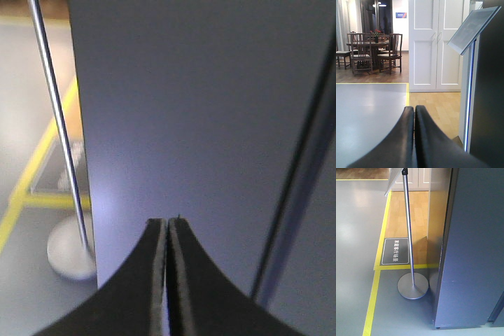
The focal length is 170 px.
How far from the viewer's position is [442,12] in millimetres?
2571

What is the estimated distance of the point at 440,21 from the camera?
2608 millimetres

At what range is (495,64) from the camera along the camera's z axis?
0.892 m

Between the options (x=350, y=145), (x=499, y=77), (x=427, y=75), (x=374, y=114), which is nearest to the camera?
(x=499, y=77)

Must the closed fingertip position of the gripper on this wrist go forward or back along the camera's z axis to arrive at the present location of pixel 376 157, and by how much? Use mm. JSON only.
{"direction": "back", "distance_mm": 61}

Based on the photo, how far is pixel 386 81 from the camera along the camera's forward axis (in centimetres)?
354.8

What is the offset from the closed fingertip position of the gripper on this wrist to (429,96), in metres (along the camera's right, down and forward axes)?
(0.149, 0.180, 2.643)

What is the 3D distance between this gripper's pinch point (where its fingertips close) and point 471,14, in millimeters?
828

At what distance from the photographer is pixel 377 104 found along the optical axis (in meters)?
2.464

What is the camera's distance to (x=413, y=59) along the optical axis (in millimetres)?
2781

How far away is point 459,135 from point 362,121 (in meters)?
1.112

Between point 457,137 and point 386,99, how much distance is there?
125.0cm

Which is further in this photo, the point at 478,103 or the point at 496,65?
the point at 478,103

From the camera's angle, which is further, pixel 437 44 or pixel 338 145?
pixel 437 44

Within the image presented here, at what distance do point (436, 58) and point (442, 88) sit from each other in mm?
512

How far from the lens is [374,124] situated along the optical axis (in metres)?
1.975

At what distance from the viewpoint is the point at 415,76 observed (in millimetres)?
2871

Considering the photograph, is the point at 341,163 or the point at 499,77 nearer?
the point at 499,77

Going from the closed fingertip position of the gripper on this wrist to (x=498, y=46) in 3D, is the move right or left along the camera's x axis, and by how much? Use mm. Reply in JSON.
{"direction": "right", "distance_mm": 391}

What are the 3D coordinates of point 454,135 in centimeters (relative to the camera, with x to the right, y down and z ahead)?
(34.6, 52.6, 178.8)

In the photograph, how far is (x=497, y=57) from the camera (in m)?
0.870

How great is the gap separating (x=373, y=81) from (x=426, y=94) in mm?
1307

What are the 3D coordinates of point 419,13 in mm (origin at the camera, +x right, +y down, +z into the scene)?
(-10, -1075, 2569)

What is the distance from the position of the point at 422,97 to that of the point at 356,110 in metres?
1.007

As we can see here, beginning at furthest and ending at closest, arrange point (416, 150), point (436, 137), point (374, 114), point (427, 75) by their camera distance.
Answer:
point (427, 75), point (374, 114), point (416, 150), point (436, 137)

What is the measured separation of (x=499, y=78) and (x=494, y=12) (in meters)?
0.365

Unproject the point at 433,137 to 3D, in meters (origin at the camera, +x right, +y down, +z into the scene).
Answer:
(0.006, 0.024, 0.080)
